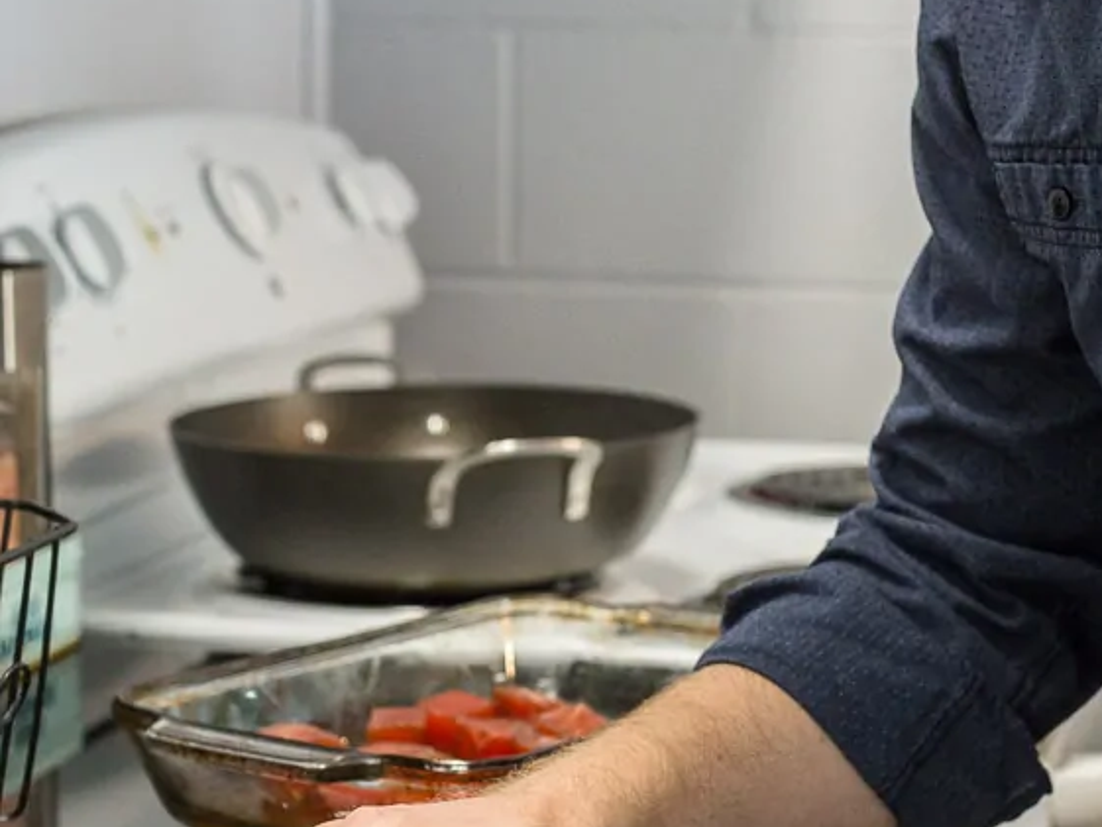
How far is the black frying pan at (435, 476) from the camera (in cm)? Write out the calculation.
Edges: (173, 450), (690, 457)
Physical span ~ 32.6 cm
Apparent span = sqrt((690 - 173)**2 + (457 - 450)**2) = 517 px
Focal length ~ 2670 px
Distance from the camera = focal length * physical span / apparent span = 2670 * 32.6 / 517 = 168.4 cm
